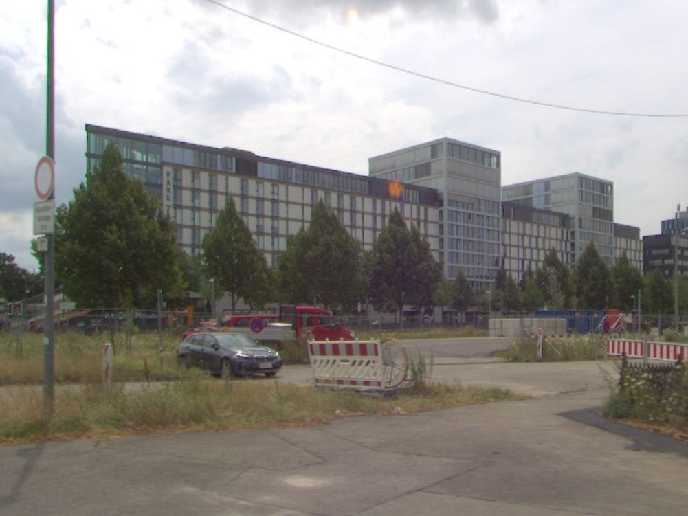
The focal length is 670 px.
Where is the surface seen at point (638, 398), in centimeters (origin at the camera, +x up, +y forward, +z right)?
(-196, 929, 429)

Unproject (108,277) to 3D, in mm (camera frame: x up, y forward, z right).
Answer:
(-1641, 54888, -17867)

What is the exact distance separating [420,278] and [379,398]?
197 feet

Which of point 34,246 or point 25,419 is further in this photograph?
point 34,246

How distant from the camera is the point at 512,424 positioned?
952cm

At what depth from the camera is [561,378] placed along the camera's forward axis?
19.2 m

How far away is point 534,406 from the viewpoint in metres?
11.9

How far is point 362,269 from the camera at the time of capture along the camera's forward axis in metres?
66.7

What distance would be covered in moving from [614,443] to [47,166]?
8452 millimetres

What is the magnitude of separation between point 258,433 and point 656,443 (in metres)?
5.07

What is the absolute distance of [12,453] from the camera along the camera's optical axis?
8000 millimetres

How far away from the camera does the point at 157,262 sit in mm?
55224

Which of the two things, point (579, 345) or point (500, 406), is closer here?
point (500, 406)

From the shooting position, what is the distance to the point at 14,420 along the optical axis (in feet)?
31.3

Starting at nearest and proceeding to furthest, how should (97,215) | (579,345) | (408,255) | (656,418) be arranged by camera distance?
(656,418)
(579,345)
(97,215)
(408,255)

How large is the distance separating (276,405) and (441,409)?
294 centimetres

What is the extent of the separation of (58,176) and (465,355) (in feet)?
85.7

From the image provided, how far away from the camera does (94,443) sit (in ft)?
26.9

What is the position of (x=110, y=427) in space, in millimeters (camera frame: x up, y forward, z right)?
(-2102, 8961, -2957)

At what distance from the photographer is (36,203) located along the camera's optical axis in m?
9.99

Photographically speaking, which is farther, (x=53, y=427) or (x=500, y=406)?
(x=500, y=406)

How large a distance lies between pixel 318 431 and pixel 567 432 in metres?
3.39

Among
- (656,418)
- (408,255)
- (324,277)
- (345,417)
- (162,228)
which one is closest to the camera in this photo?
(656,418)
